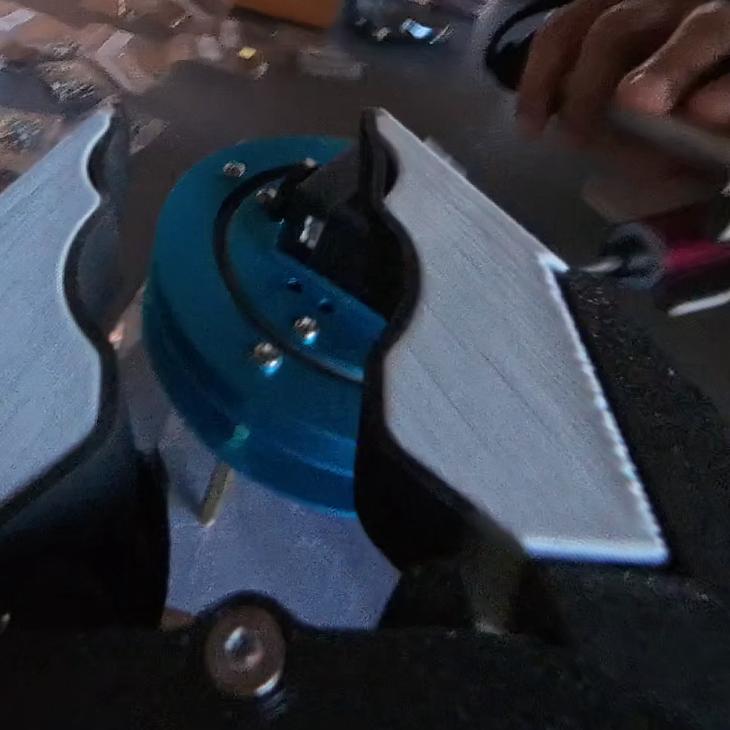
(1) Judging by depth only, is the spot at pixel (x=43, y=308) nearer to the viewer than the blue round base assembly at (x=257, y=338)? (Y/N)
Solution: Y
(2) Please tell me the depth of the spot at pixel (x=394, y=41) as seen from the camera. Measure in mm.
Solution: 472
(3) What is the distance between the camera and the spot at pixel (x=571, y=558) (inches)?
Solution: 2.8
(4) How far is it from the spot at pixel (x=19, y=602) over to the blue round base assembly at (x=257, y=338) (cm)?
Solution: 11.2
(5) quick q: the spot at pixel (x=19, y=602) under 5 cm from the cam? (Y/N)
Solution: N
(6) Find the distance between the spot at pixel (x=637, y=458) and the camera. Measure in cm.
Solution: 7.9
